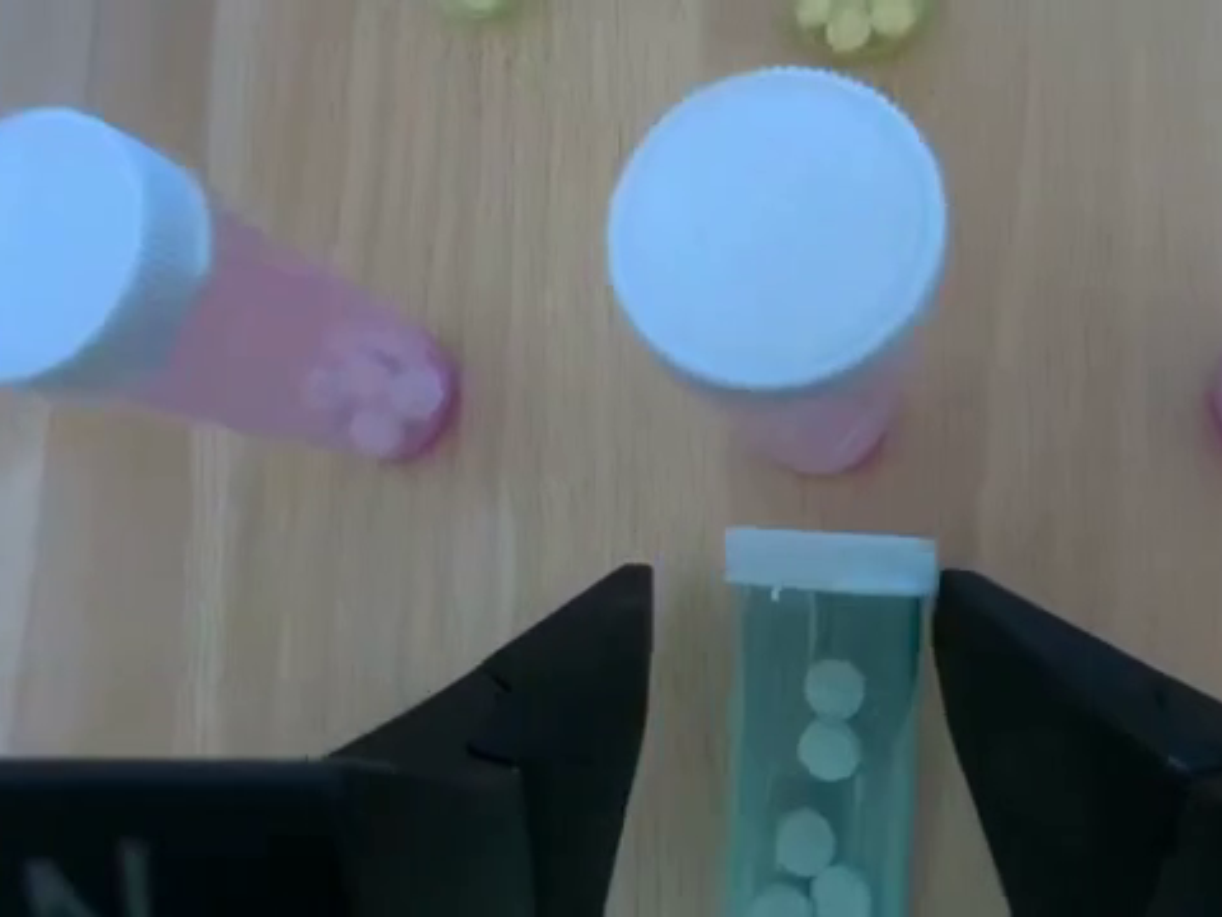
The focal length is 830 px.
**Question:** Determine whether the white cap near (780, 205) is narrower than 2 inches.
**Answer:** Yes

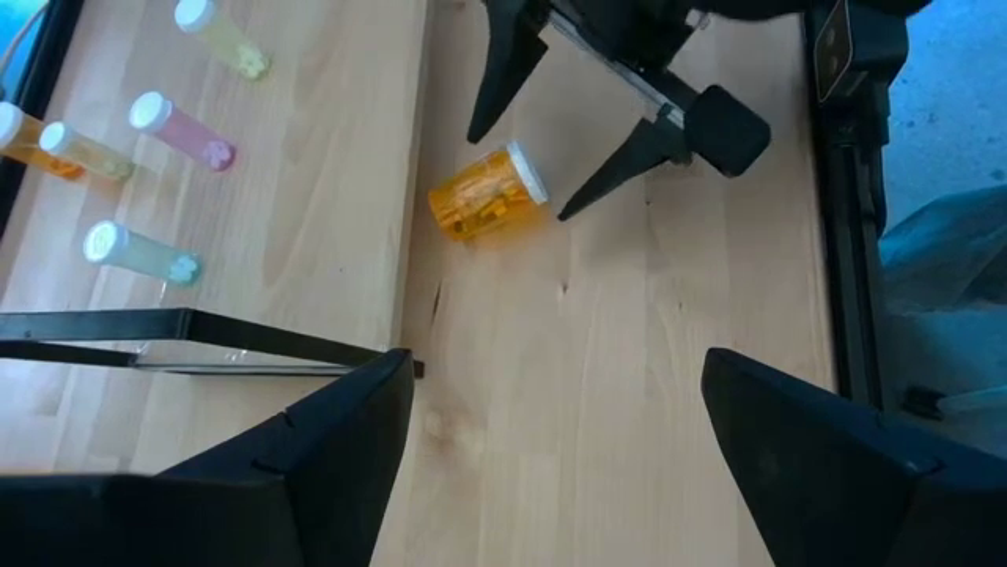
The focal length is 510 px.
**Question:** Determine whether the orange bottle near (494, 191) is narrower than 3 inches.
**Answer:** Yes

